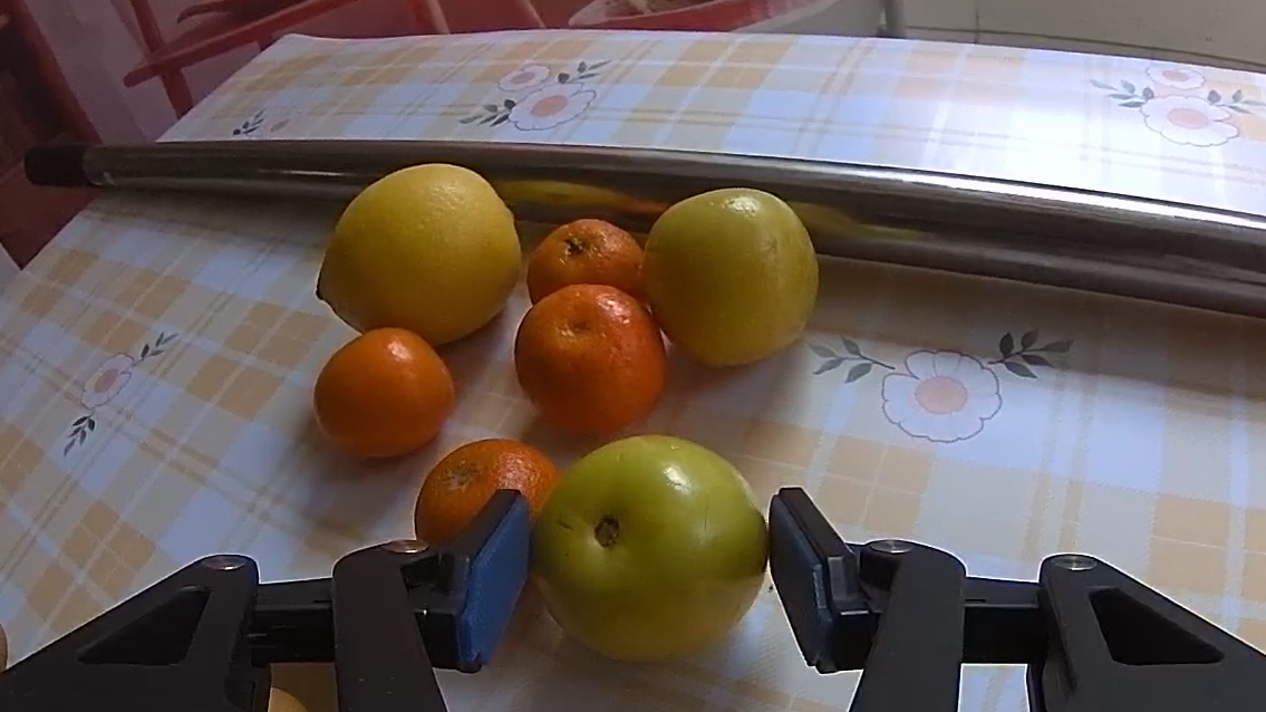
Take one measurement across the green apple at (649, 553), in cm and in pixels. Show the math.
Real size ≈ 3.9 cm
Endpoints: (649, 434), (649, 661)
Size in the image = 661 − 434 = 227 px
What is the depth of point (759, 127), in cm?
31.2
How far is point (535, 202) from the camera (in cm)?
27.9
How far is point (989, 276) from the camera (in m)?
0.219
